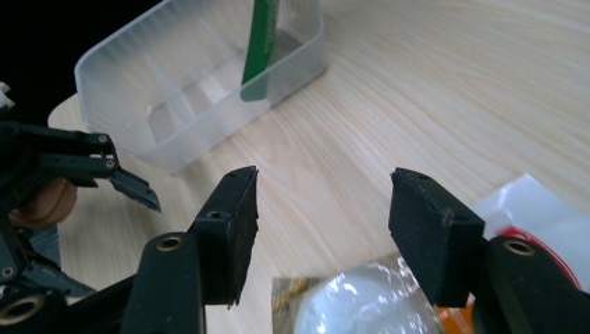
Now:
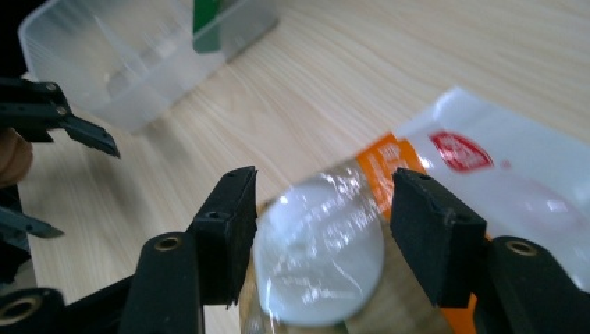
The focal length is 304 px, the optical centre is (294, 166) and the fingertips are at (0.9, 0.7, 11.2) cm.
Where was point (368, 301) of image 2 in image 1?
out of view
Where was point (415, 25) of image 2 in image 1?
[476, 91]
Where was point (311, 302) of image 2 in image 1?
out of view
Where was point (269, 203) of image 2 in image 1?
[312, 285]
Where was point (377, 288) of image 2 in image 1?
out of view
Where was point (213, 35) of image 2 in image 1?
[261, 84]
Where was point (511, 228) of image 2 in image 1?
out of view
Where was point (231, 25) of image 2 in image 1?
[280, 74]
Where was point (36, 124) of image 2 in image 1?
[85, 175]
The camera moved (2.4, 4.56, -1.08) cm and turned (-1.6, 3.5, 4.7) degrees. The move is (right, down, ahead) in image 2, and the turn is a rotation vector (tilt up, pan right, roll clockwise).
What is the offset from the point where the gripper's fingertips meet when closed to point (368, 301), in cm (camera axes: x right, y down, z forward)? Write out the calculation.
Match in image 1: out of view, so can't triangulate
Estimated depth: about 15.4 cm
Right of the camera = (x - centre x) * depth / focal length = (368 - 294) * 15.4 / 304 = 3.7 cm
Down from the camera = (y - centre y) * depth / focal length = (301 - 166) * 15.4 / 304 = 6.8 cm
Offset = (right, down, depth) - fingertips = (3.7, 6.8, 15.4) - (0.9, 0.7, 11.2) = (2.8, 6.1, 4.2) cm
Is that point where the fingertips would close? no
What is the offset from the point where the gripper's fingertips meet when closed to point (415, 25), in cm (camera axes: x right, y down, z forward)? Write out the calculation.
Match in image 1: (476, 91)
Lens distortion: small
With the camera's turn undone = (476, 91) rotated by (1.6, -3.5, -4.7) degrees = (446, 71)
Shift in y = 71 - 25 = 46 px
Pixels from centre = 71 - 166 = -95 px
Depth = (focal length * move down - pixels from centre * move ahead) / shift = (304 * 4.56 - (-95) * (-1.08)) / 46 = (1386.24 - 102.6) / 46 = 1283.64 / 46 = 27.9 cm
Right of the camera = (x - centre x) * depth / focal length = (415 - 294) * 27.9 / 304 = 11.1 cm
Down from the camera = (y - centre y) * depth / focal length = (25 - 166) * 27.9 / 304 = -12.9 cm
Offset = (right, down, depth) - fingertips = (11.1, -12.9, 27.9) - (0.9, 0.7, 11.2) = (10.2, -13.6, 16.7) cm
Is that point where the fingertips would close? no
